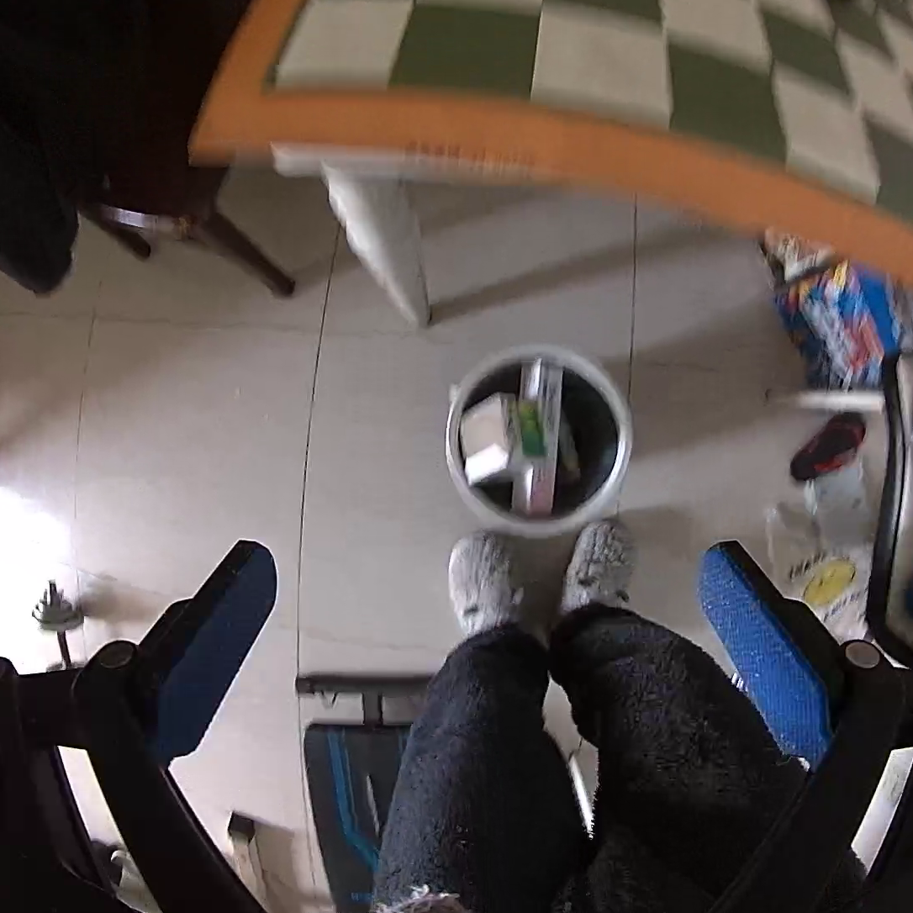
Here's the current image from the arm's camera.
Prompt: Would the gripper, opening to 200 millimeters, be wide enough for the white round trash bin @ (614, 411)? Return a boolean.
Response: false

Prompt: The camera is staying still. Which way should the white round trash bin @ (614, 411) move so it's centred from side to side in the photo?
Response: left

